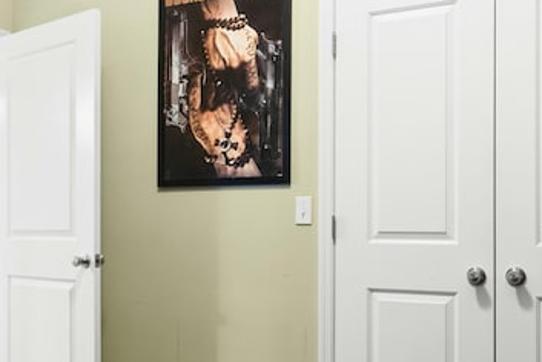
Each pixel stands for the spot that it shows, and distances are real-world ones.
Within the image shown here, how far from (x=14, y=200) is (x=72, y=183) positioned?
1.53 feet

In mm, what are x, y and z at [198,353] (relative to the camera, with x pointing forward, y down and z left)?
(2893, 777, 325)

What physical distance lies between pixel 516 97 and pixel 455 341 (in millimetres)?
921

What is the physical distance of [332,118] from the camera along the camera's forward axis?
2.67m

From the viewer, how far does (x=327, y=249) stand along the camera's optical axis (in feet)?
8.67

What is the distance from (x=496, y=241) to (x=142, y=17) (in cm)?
188

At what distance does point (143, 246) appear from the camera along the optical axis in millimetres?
3054

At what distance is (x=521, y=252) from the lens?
238 centimetres

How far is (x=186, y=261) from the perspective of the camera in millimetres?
2945

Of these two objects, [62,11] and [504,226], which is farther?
[62,11]

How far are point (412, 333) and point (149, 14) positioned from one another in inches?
73.3

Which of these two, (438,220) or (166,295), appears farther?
(166,295)

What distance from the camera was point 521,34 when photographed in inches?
95.1

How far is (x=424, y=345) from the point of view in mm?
2494

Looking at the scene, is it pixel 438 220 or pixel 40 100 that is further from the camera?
pixel 40 100

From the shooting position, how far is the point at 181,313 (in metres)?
2.94

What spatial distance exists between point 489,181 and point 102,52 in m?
1.90

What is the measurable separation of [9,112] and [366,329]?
79.1 inches

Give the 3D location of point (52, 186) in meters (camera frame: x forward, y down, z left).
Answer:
(2.97, 0.02, 1.01)

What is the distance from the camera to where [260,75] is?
2803 millimetres

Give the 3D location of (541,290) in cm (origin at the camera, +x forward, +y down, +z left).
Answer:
(236, 39, -95)
